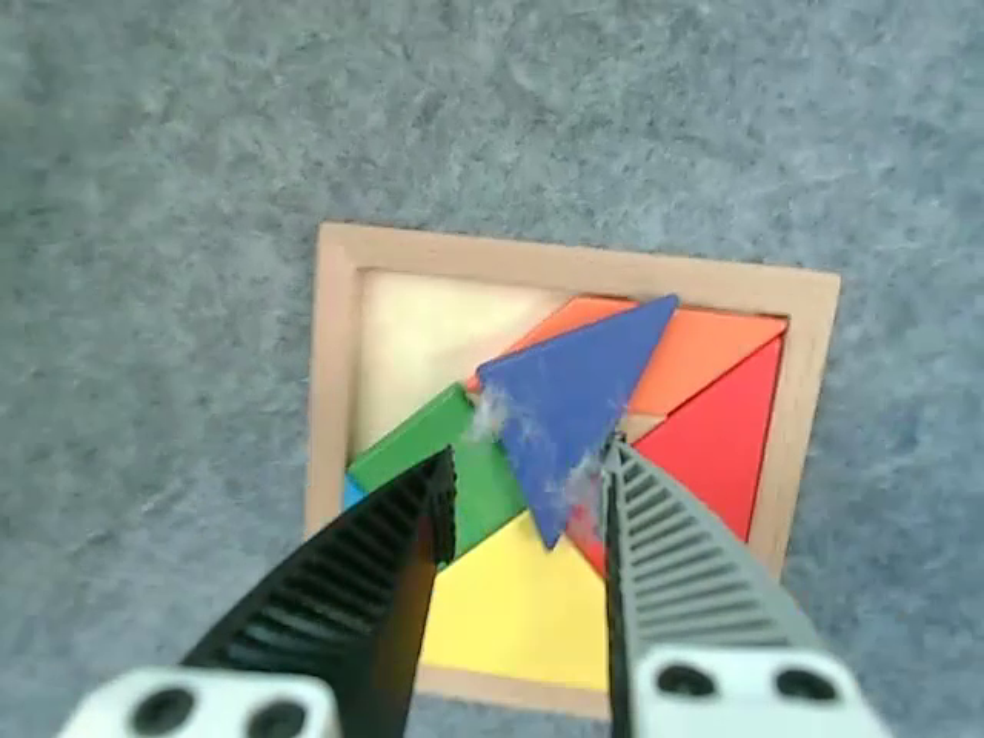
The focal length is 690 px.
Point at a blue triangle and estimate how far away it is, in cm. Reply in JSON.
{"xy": [575, 385], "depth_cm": 16.1}
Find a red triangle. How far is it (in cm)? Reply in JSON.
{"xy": [718, 446], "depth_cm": 16.5}
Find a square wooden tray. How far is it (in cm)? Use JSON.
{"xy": [332, 385], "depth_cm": 17.3}
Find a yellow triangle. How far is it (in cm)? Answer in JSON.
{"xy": [514, 609], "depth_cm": 18.0}
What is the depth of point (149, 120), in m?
0.172
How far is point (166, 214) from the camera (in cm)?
17.6
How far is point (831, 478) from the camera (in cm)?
17.3
